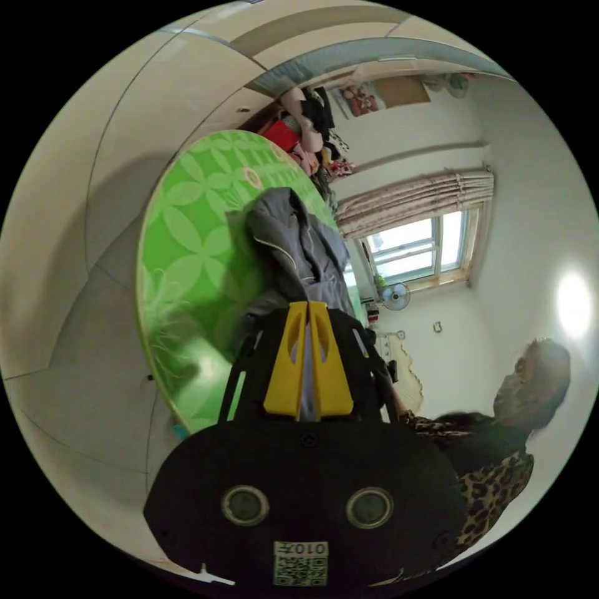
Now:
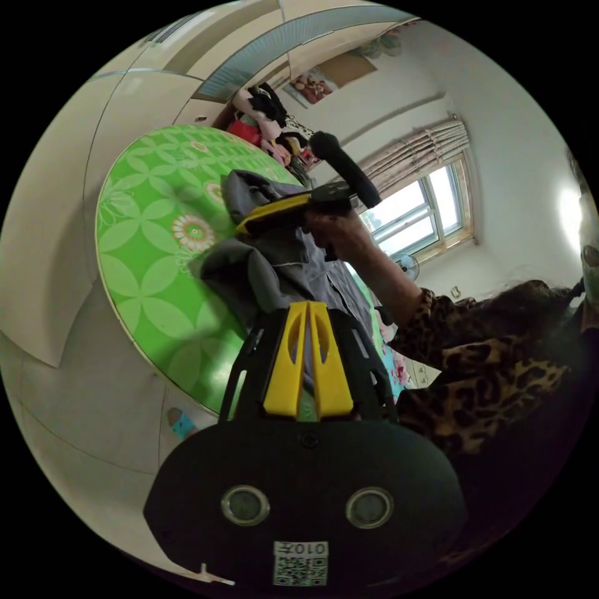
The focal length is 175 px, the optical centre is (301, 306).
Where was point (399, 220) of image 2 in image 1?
[402, 248]
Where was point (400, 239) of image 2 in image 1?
[398, 266]
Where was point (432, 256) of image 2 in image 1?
[423, 288]
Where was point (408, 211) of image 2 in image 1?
[413, 241]
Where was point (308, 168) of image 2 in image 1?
[331, 179]
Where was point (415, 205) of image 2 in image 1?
[421, 238]
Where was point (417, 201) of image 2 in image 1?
[425, 235]
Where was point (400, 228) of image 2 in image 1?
[402, 255]
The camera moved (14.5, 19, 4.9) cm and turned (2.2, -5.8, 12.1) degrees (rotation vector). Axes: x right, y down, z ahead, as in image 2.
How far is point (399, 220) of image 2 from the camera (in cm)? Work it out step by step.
Same point in image 1: (402, 248)
Lens distortion: too large to triangulate
Depth ≈ 284.0 cm
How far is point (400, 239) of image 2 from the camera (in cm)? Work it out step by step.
Same point in image 1: (398, 266)
Lens distortion: too large to triangulate
Depth ≈ 314.5 cm
